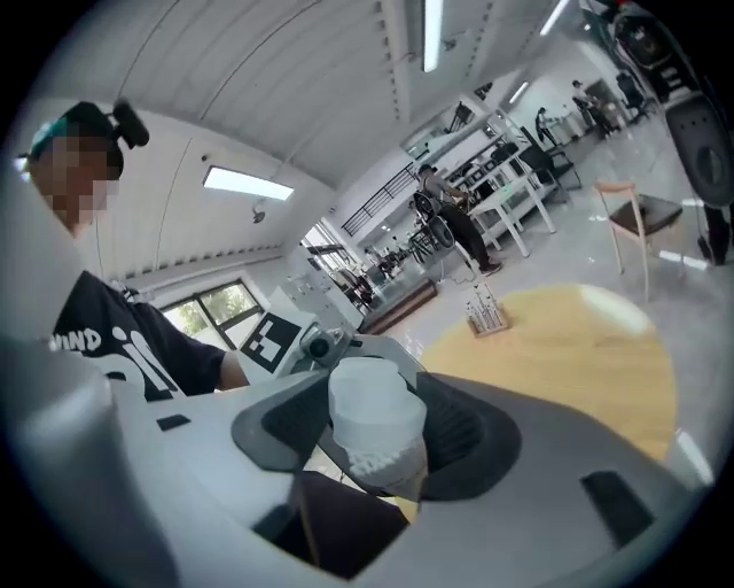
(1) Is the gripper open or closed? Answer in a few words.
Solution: Partly closed, around a white object
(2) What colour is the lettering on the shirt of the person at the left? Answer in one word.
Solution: White
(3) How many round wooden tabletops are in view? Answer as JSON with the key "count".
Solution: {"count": 1}
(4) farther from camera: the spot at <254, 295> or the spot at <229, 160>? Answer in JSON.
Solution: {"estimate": "spot at <254, 295>"}
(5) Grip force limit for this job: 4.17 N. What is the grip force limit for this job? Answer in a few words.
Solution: 4.17 N
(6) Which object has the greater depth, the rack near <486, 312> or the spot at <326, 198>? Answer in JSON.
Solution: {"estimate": "spot at <326, 198>"}
